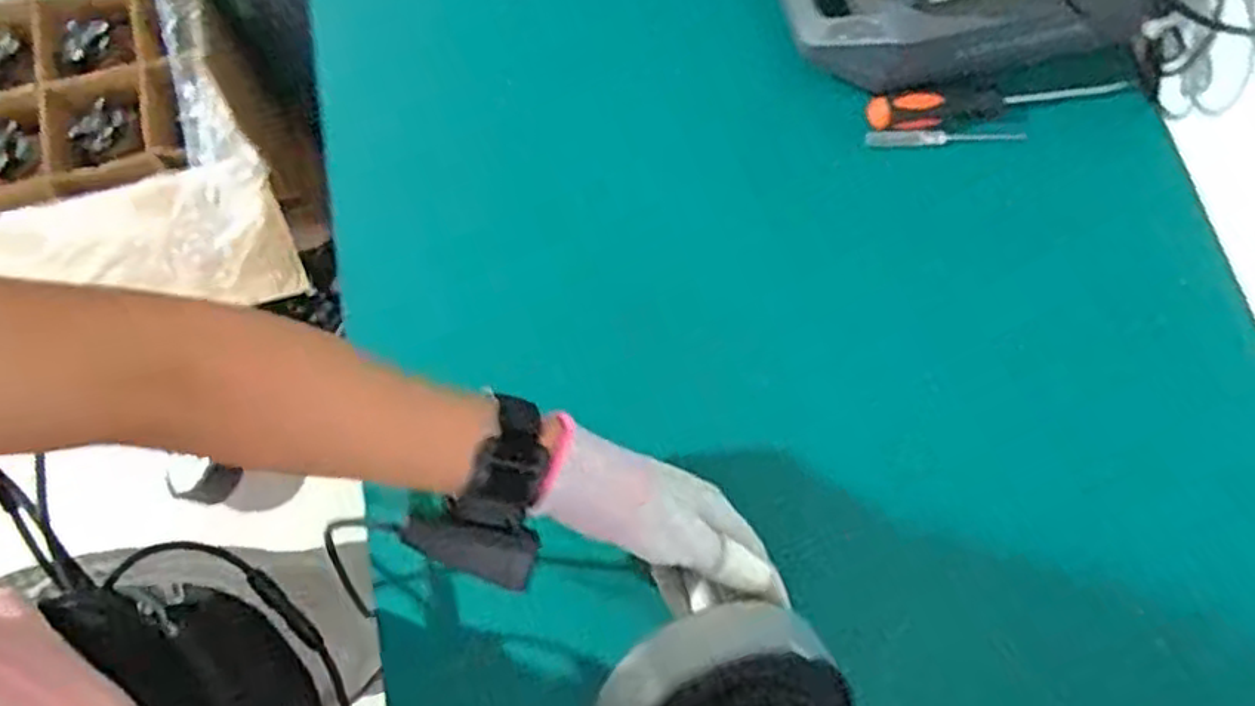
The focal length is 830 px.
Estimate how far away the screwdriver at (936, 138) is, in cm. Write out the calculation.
Opposite edges: (864, 141), (1026, 136)
Physical size across the view ≈ 11.8 cm
Size in pixels = sqrt((1026 - 864)^2 + (141 - 136)^2) = 162 px
Distance from the camera = focal length * physical size / size in pixels = 830 * 11.8 / 162 = 60.5 cm
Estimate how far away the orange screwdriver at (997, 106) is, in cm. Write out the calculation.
Opposite edges: (867, 103), (1132, 90)
Physical size across the view ≈ 19.2 cm
Size in pixels = sqrt((1132 - 867)^2 + (103 - 90)^2) = 265 px
Distance from the camera = focal length * physical size / size in pixels = 830 * 19.2 / 265 = 60.1 cm
